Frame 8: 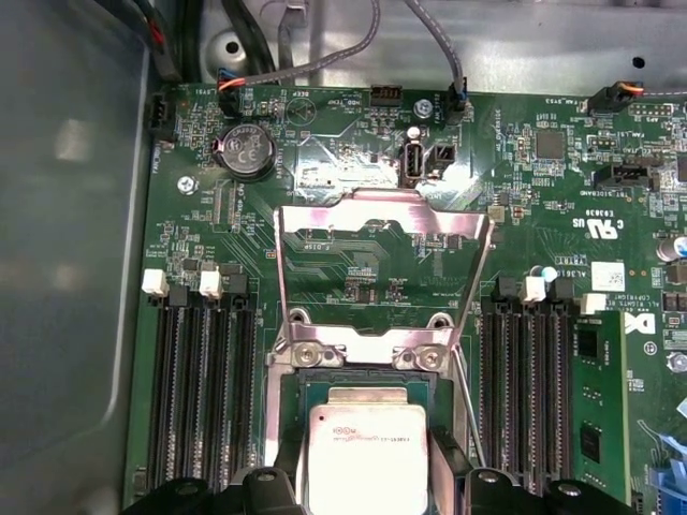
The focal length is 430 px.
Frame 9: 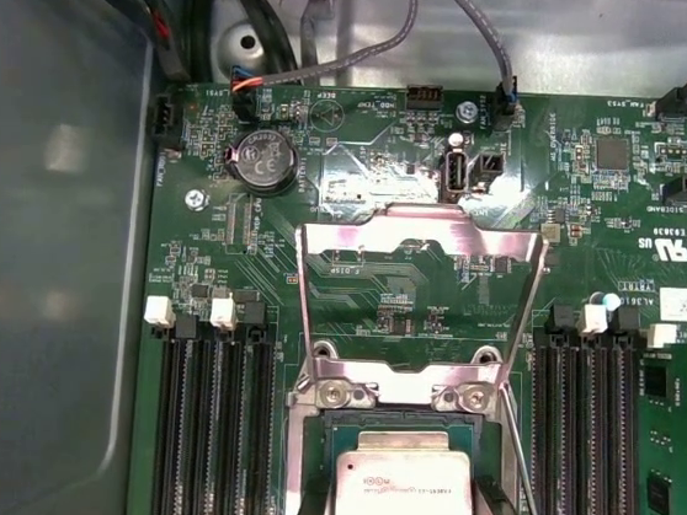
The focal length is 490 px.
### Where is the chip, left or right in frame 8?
Right

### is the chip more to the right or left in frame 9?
Right

